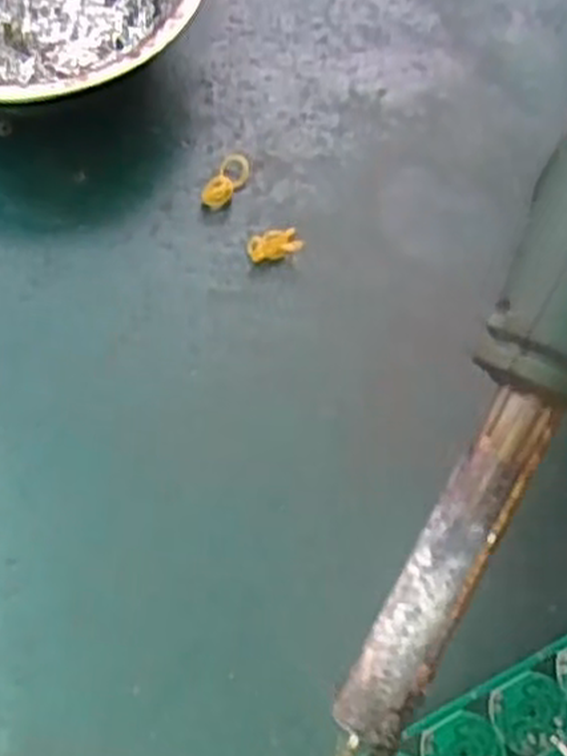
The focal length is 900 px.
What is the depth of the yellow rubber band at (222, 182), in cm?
32.6
